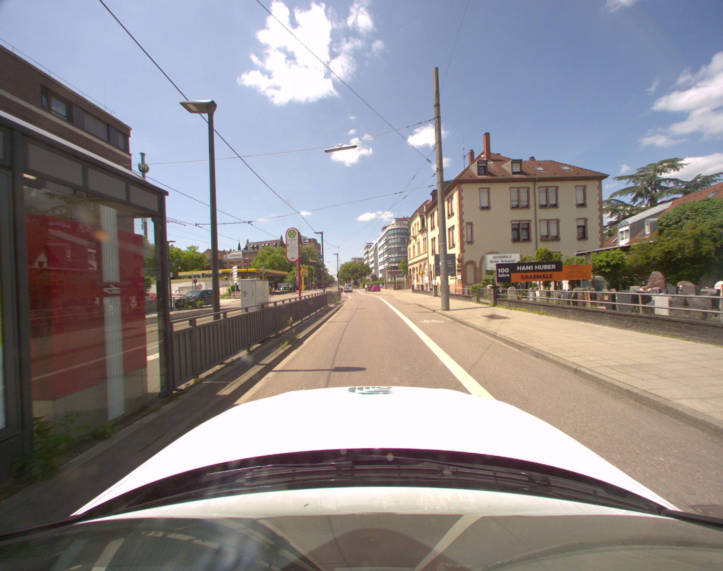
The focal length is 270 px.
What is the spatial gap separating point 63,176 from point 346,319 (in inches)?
381

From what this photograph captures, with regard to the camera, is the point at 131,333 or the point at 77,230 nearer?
the point at 77,230

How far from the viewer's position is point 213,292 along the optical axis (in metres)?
4.85

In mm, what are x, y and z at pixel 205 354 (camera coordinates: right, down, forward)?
(-2502, 1083, 4203)

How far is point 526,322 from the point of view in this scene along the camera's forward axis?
8684 millimetres

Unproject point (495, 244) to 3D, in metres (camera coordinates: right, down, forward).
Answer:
(12.93, -3.86, 27.09)

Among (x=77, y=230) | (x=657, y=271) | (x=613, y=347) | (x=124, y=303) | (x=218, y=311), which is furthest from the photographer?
(x=657, y=271)

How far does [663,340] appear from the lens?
18.3ft

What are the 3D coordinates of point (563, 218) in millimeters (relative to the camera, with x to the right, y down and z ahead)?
(19896, -6524, 27277)

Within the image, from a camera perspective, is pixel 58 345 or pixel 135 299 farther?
pixel 135 299

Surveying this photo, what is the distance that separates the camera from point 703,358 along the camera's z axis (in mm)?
4361

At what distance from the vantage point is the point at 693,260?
13.7m

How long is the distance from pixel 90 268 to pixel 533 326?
9451 millimetres

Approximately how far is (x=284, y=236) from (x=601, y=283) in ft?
55.5

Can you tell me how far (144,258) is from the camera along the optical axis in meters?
3.19

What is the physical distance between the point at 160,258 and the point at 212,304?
5.11 ft

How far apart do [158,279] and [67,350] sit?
123cm

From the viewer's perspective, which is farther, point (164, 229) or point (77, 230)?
point (164, 229)

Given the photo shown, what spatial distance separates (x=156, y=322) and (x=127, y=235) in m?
1.04

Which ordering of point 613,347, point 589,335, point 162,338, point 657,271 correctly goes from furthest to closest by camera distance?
point 657,271
point 589,335
point 613,347
point 162,338

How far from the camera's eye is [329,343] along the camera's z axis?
6984 mm

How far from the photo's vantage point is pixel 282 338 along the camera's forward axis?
721cm

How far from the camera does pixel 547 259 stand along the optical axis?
15124mm
